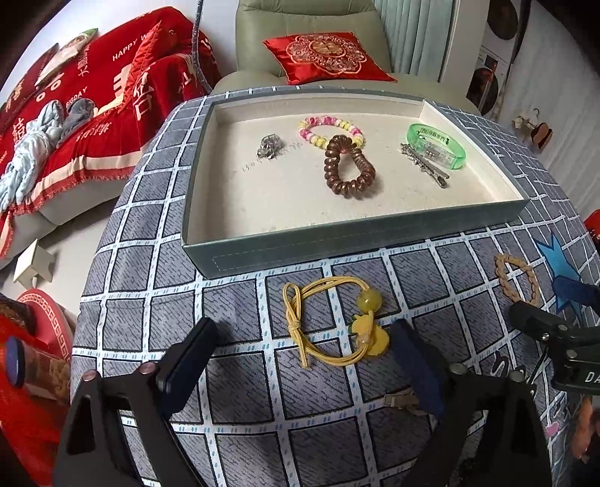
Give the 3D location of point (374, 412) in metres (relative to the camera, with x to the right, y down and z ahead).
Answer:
(0.035, 0.078, 0.092)

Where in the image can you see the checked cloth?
(240,405)

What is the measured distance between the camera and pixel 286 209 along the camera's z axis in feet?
0.513

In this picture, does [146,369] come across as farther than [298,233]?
No

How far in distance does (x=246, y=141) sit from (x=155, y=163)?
9.9 centimetres

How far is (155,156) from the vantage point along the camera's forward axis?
198 mm

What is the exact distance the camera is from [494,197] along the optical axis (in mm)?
182

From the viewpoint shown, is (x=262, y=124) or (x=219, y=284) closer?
(x=219, y=284)

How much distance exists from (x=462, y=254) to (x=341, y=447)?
0.492 feet

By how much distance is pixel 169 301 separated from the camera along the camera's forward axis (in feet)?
0.406

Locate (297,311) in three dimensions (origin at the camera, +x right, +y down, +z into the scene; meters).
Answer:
(-0.003, 0.029, 0.120)

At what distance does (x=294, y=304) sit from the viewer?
0.404ft

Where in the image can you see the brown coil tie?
[349,166]

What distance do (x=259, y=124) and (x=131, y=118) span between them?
68.8 centimetres

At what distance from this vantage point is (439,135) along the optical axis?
0.743 ft

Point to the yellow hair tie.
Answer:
(330, 324)

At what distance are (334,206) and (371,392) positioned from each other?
12.0cm

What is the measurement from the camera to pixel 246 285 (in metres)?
0.130

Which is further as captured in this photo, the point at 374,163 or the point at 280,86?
the point at 280,86

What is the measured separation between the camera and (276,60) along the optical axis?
2.301 ft
